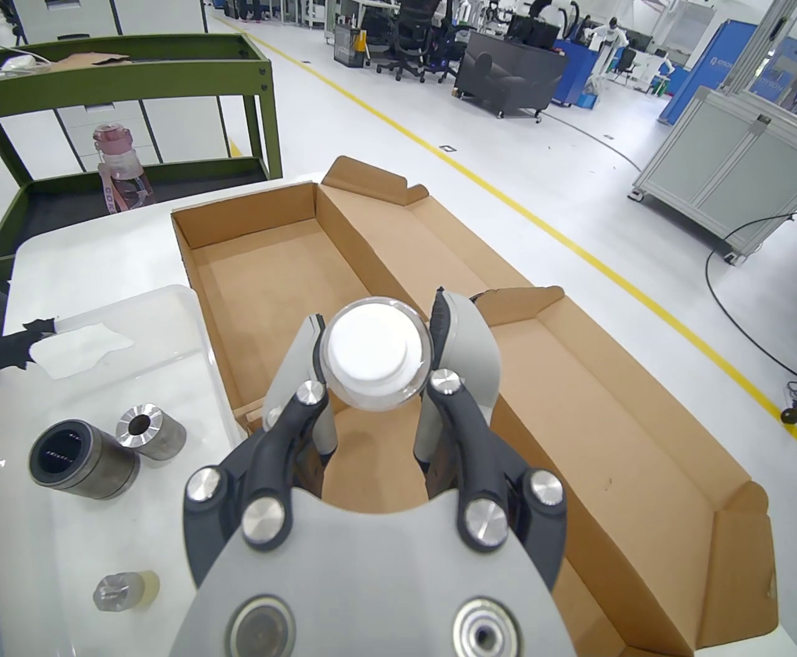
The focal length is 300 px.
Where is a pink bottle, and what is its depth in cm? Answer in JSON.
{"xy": [126, 185], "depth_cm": 70.0}
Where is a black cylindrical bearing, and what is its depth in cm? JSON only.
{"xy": [95, 471], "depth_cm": 21.8}
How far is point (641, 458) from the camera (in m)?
0.304
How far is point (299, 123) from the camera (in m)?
2.208
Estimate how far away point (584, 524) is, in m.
0.233
